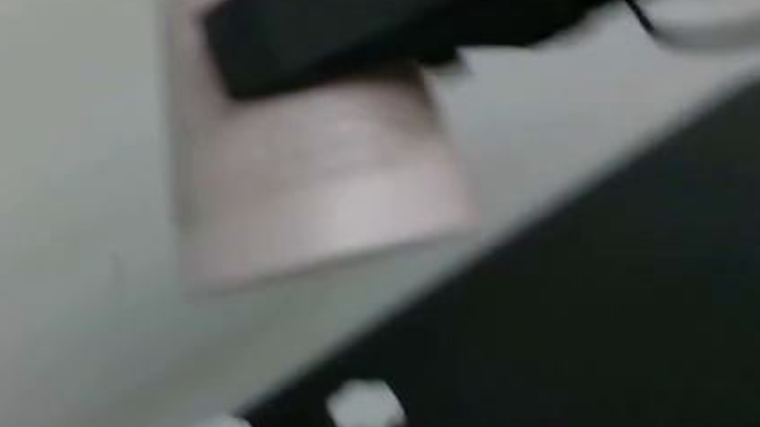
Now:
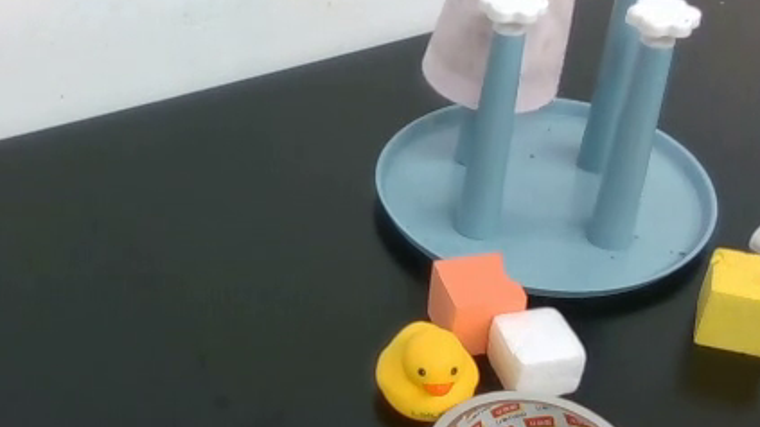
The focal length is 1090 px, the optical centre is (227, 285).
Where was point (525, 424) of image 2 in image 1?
out of view
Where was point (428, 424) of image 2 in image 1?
out of view
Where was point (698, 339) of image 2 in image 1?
out of view
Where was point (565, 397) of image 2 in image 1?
out of view
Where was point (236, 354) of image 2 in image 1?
out of view
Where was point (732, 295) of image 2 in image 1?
out of view
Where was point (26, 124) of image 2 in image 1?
out of view
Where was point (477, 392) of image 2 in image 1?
out of view
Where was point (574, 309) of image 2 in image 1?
out of view
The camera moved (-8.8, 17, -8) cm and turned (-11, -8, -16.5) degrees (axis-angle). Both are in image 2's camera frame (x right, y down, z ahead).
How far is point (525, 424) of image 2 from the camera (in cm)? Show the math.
In image 1: out of view, so can't triangulate
Depth by eye ≈ 51.3 cm
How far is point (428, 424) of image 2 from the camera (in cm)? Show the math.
In image 1: out of view, so can't triangulate
Depth by eye ≈ 51.4 cm
